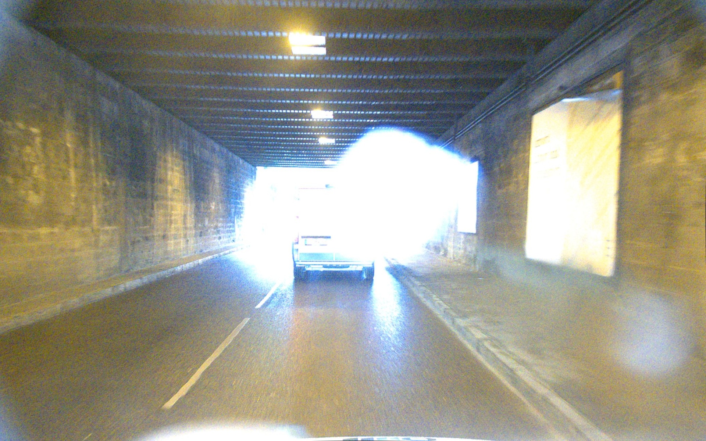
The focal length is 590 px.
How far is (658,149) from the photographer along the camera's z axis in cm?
678

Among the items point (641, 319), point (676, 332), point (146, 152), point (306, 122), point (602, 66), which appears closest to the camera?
point (676, 332)

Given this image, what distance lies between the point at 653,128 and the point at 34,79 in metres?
9.35

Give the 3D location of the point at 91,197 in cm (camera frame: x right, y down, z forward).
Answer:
(-540, -36, 1197)

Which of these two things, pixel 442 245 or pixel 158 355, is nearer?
pixel 158 355

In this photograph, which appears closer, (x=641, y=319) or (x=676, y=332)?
(x=676, y=332)

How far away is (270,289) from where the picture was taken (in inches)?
477

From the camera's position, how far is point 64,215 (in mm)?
10714

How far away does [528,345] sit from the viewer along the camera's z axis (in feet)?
21.1

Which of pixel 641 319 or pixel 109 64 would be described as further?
pixel 109 64

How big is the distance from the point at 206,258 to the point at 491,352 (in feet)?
46.4

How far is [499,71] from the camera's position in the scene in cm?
1352

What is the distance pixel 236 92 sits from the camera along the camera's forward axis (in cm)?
1633

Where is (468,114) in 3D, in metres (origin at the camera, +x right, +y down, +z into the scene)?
(3.22, -2.87, 17.40)

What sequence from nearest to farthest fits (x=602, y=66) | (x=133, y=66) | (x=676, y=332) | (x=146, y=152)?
(x=676, y=332), (x=602, y=66), (x=133, y=66), (x=146, y=152)

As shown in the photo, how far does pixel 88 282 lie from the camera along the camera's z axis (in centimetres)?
1174

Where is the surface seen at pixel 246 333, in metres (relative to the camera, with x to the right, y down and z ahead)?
(-1.44, 1.43, 7.61)

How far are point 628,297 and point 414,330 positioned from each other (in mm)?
2698

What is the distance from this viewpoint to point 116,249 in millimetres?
13273

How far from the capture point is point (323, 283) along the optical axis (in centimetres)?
1344

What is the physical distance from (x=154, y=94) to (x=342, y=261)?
7188mm

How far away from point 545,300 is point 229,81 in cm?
933

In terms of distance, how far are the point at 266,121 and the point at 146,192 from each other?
21.1 feet
